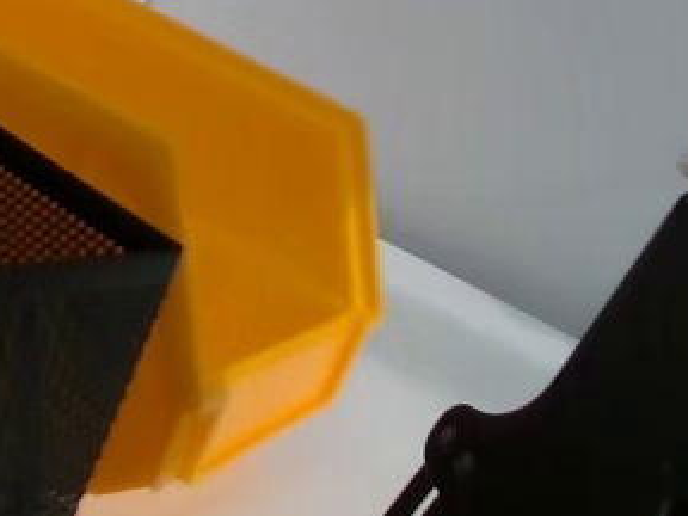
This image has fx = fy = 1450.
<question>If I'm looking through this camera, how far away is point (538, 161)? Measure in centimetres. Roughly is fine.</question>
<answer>84</answer>
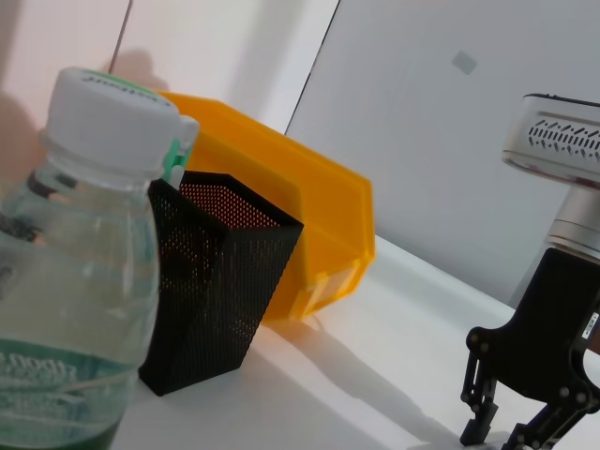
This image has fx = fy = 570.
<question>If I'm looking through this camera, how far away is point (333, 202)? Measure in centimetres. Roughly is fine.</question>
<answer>51</answer>
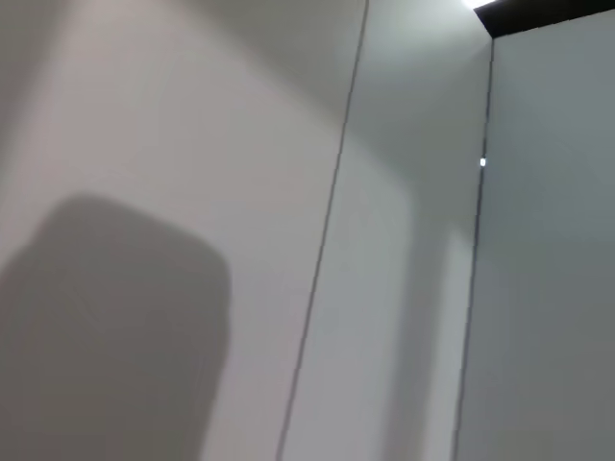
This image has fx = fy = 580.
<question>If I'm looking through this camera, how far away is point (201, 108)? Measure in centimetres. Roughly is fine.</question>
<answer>51</answer>
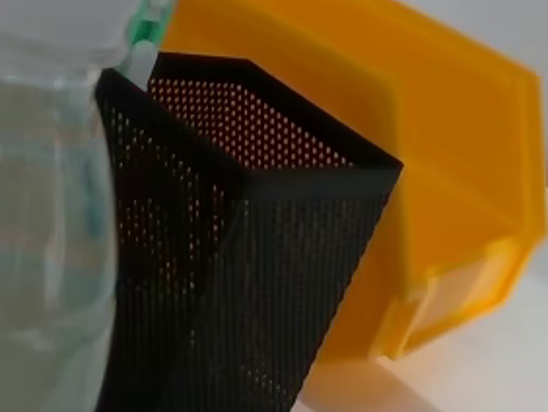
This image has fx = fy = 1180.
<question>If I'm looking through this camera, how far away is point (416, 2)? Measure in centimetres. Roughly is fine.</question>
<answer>88</answer>
